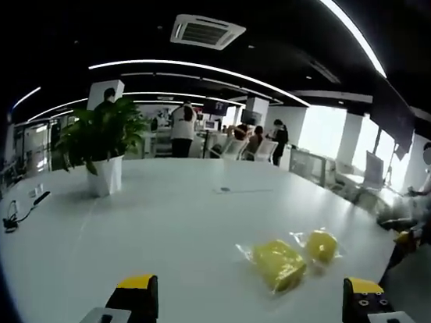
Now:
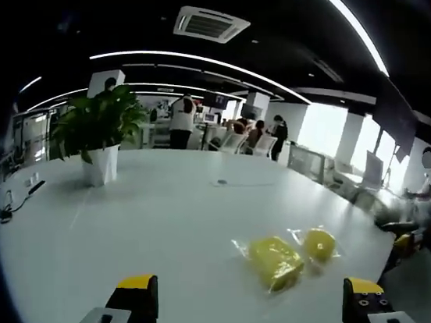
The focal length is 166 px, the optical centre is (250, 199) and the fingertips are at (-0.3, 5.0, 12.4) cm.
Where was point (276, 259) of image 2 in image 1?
[279, 261]
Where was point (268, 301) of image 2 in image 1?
[271, 302]
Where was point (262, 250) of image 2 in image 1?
[265, 253]
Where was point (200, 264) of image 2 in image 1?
[205, 269]
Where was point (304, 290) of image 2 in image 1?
[307, 291]
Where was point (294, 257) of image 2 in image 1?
[297, 259]
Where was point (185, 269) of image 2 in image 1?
[190, 274]
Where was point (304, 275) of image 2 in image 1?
[308, 276]
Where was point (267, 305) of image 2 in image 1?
[270, 306]
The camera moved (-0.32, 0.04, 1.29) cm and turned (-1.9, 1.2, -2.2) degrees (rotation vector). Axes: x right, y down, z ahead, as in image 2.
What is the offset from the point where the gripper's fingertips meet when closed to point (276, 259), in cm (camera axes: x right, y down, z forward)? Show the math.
Match in image 1: (279, 261)
Lens distortion: small
With the camera's turn undone = (279, 261) rotated by (1.9, -1.2, 2.2) degrees = (273, 256)
Shift in x = 273 - 276 = -3 px, too small to triangulate
Depth by eye: about 27.0 cm
Right of the camera: about 4.5 cm
Down from the camera: about 10.4 cm
From the fingertips = (right, down, depth) - fingertips = (4.5, 10.4, 27.0) - (-0.3, 5.0, 12.4) = (4.8, 5.4, 14.6) cm
Between the fingers? no
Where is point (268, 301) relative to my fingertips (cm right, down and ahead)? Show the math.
Match in image 1: (271, 302)
Lens distortion: too large to triangulate
Depth by eye: about 22.9 cm
Right of the camera: about 2.8 cm
Down from the camera: about 16.5 cm
From the fingertips = (right, down, depth) - fingertips = (2.8, 16.5, 22.9) - (-0.3, 5.0, 12.4) = (3.1, 11.5, 10.5) cm
Between the fingers? no
